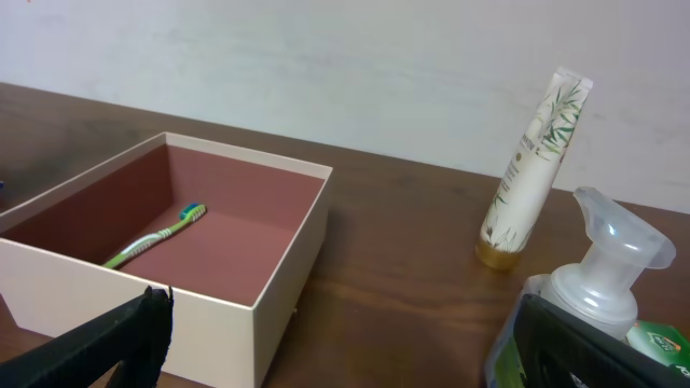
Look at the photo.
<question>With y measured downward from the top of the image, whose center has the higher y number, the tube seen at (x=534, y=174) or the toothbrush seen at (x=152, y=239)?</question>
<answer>The toothbrush</answer>
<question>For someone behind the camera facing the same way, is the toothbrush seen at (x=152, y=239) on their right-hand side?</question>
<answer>No</answer>
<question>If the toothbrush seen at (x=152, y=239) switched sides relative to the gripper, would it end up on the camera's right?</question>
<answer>Yes</answer>
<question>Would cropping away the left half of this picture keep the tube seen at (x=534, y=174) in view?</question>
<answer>Yes</answer>
